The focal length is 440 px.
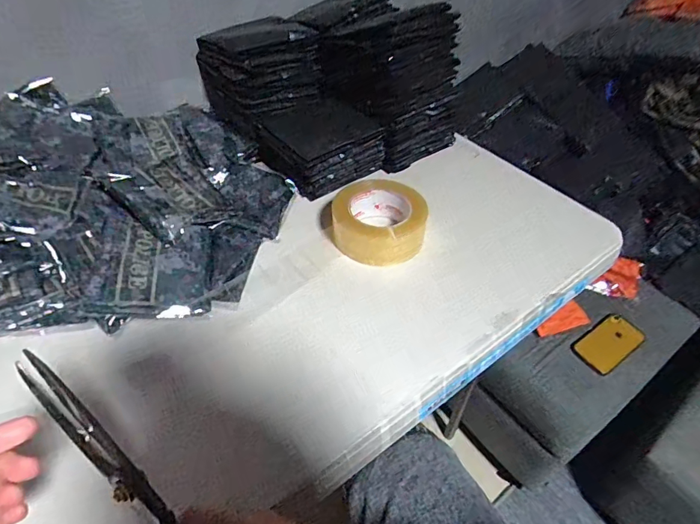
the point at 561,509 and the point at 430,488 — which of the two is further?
the point at 561,509

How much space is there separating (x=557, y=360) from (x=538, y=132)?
2.045 ft

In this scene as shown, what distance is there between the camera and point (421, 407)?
45.2 cm

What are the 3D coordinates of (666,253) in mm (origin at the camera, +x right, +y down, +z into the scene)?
(778, -20, 1081)

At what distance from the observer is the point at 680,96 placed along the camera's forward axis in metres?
1.172

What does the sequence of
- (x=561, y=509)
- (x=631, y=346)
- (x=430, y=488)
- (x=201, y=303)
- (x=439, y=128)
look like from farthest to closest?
(x=561, y=509) > (x=631, y=346) > (x=439, y=128) > (x=430, y=488) > (x=201, y=303)

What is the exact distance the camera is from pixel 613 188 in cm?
107.8

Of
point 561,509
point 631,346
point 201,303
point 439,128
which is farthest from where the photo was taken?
point 561,509

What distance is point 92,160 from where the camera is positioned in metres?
0.562

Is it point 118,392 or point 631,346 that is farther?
point 631,346

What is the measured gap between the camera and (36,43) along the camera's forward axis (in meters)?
0.586

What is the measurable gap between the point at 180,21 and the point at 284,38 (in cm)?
17.8

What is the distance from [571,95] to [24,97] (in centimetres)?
114.3

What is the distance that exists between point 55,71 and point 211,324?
43.5 cm

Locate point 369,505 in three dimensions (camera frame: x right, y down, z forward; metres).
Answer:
(0.026, 0.320, 0.578)

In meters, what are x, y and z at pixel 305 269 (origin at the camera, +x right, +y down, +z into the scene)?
(-0.058, 0.010, 0.565)

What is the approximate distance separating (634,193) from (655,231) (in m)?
0.108

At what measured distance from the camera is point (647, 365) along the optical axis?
2.974 feet

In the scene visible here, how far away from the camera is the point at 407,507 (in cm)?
54.1

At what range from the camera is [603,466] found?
919 mm

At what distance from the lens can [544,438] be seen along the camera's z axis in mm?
877

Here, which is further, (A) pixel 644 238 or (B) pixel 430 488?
(A) pixel 644 238

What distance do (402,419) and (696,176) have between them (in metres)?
1.090
